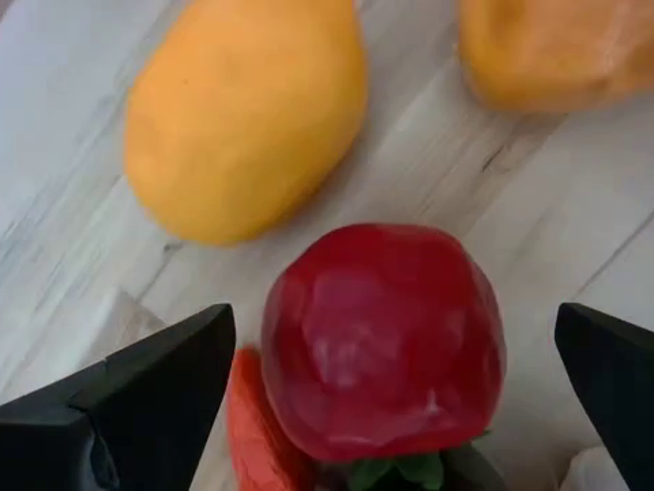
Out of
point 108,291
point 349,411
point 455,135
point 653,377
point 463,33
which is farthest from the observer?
point 108,291

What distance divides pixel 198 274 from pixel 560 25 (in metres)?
0.14

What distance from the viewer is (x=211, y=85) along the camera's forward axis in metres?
0.11

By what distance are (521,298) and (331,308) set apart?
8.5cm

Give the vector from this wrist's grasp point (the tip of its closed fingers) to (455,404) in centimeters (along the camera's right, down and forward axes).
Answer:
(1.2, 1.6, -1.0)

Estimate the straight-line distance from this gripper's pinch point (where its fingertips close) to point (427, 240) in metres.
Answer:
0.02

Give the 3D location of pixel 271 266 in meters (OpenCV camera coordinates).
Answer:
(-0.020, 0.008, 0.163)

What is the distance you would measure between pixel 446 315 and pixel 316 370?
0.105 feet

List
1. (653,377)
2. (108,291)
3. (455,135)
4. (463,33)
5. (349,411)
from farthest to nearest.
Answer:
(108,291)
(455,135)
(463,33)
(349,411)
(653,377)

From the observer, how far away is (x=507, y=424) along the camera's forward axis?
0.519 ft

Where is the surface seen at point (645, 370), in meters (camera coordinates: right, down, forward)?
(0.057, 0.022, 0.074)

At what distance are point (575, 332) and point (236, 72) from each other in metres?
0.10

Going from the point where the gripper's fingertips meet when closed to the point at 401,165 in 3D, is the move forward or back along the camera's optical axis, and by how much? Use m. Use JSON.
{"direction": "forward", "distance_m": 0.045}

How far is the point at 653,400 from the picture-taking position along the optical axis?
0.238ft

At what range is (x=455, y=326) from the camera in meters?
0.10

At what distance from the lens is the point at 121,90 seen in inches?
6.39

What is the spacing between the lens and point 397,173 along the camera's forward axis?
0.15 m

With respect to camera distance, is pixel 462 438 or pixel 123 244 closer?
pixel 462 438

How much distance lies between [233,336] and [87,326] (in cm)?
9.4

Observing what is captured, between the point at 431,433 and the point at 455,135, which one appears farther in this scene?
the point at 455,135

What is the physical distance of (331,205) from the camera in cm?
15.8

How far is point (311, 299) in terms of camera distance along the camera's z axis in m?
0.10

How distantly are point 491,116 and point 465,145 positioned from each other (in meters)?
0.01

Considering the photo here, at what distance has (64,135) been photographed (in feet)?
0.55

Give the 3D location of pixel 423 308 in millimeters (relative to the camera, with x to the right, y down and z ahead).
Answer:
(22, 14, 99)

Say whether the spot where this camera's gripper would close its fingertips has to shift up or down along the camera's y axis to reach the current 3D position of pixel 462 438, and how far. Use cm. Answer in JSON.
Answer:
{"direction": "down", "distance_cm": 2.6}

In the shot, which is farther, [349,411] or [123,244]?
[123,244]
